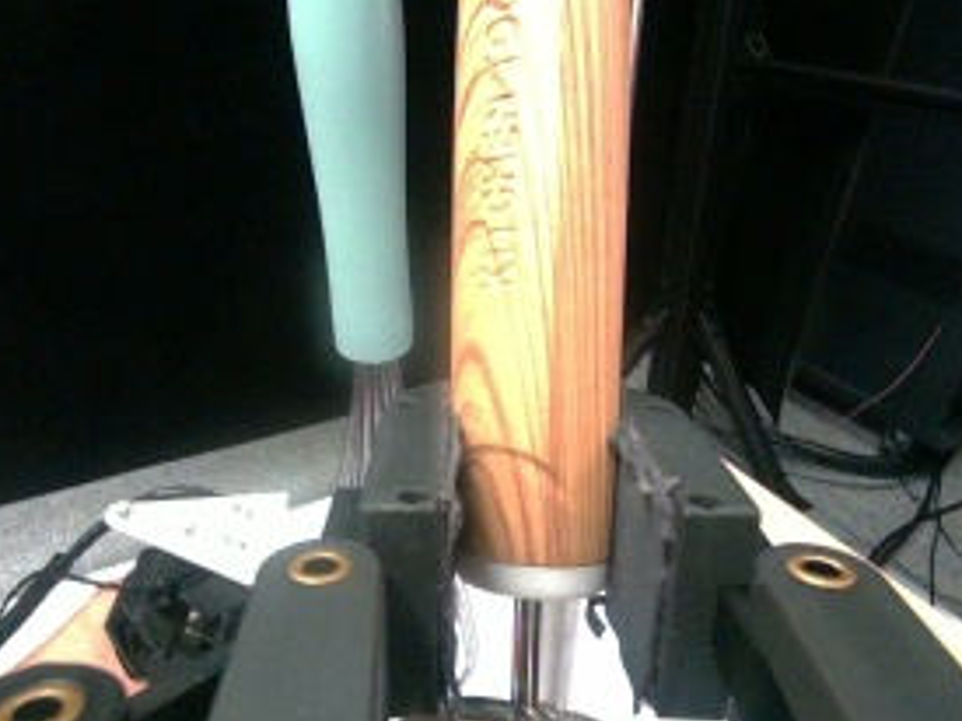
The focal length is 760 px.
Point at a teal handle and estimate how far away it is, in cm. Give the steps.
Position in the image: (355, 173)
Endpoints: (313, 180), (404, 178)
Size in the image = sqrt((404 - 313)**2 + (180 - 178)**2) = 91 px
Physical size ~ 2.2 cm
Depth = focal length * physical size / size in the image = 760 * 2.2 / 91 = 18.4 cm
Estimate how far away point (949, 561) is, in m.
1.372
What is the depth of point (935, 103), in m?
1.014
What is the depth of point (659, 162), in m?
1.486
